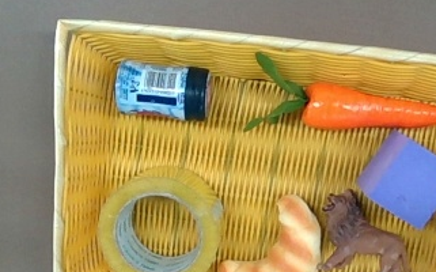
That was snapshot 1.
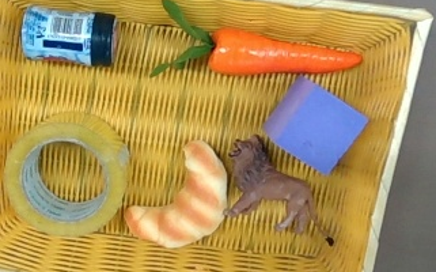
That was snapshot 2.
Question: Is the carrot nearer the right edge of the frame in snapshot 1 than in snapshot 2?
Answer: Yes.

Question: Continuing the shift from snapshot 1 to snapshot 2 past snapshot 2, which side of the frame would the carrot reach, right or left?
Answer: Left.

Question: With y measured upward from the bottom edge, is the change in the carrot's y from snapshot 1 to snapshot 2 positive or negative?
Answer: Positive.

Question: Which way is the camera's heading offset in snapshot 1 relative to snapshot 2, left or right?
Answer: Left.

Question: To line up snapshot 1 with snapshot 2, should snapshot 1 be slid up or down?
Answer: Up.

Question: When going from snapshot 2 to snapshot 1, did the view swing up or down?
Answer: Up.

